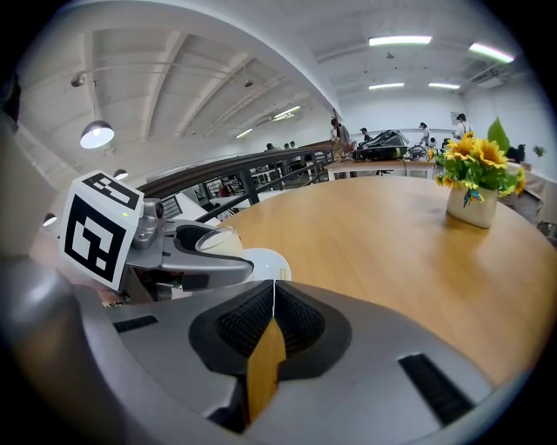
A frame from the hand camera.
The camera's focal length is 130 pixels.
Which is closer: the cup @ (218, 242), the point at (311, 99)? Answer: Going with the cup @ (218, 242).
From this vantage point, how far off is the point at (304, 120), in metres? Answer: 5.091 m, roughly.
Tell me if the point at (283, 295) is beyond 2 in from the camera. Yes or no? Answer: yes
